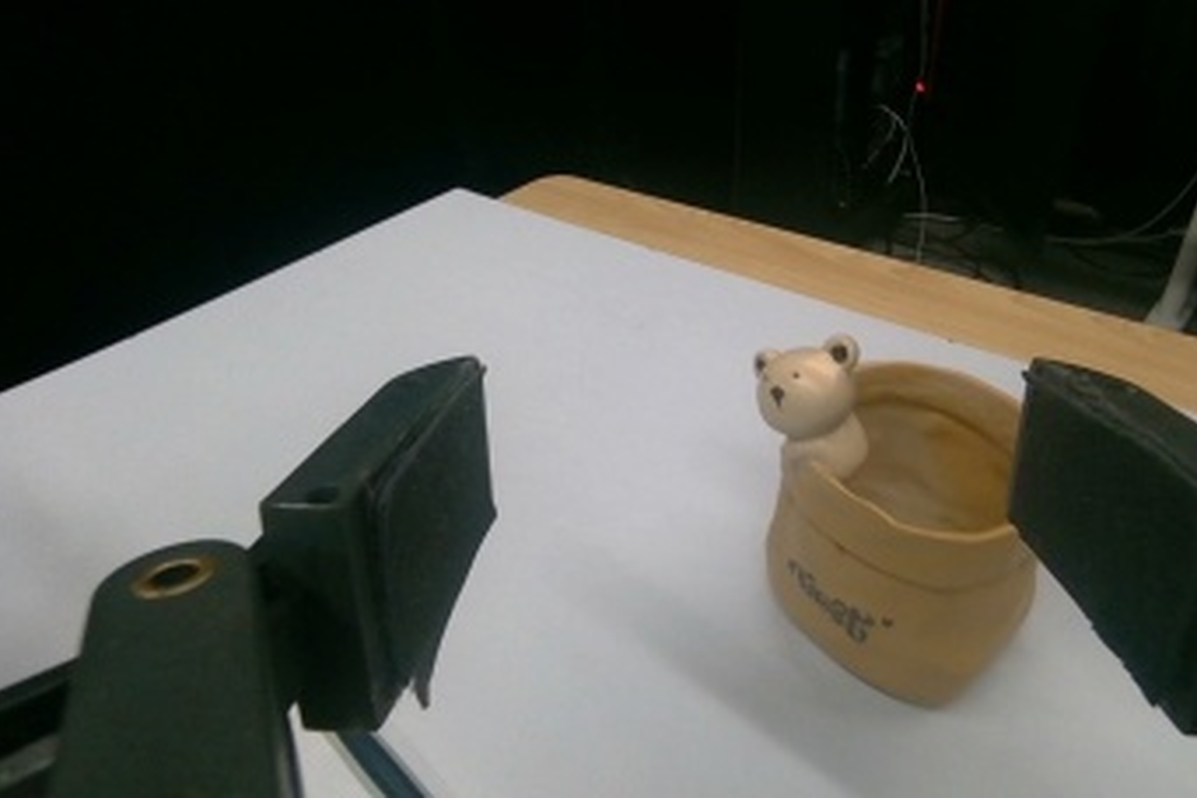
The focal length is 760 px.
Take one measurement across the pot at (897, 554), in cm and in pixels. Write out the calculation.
Real span ≈ 10.2 cm
Edges: (887, 362), (910, 700)
Apparent span = √((910 − 887)² + (700 − 362)²) = 339 px
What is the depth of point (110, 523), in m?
0.326
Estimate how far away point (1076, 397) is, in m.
0.089
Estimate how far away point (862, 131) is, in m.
1.853
